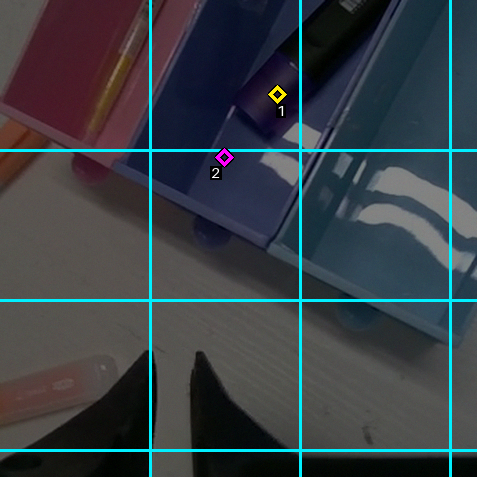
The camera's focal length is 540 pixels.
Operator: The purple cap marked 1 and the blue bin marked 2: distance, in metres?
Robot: 0.042 m
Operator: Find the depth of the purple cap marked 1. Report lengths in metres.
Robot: 0.261 m
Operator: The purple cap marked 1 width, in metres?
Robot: 0.033 m
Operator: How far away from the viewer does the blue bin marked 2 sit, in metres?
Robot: 0.285 m
